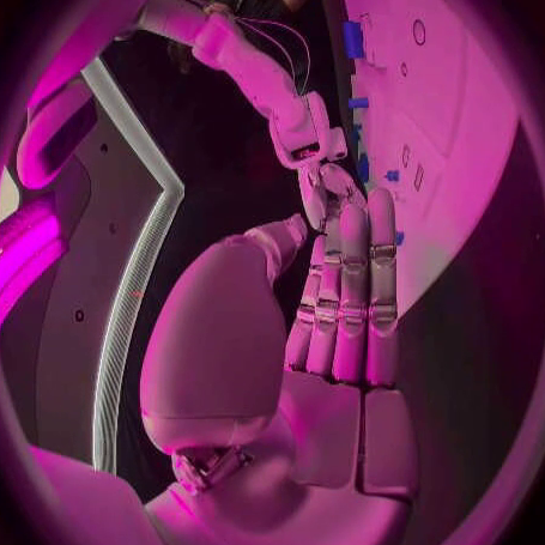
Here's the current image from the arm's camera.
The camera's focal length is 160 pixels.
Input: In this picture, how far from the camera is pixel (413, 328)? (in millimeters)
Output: approximately 176 millimeters
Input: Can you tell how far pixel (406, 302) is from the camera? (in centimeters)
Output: approximately 20.0 centimeters
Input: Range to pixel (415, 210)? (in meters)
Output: approximately 0.148 meters
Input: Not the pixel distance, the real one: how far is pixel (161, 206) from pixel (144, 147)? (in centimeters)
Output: approximately 70.1 centimeters
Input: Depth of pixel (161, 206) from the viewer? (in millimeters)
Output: approximately 1356 millimeters
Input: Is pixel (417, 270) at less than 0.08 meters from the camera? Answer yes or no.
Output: no
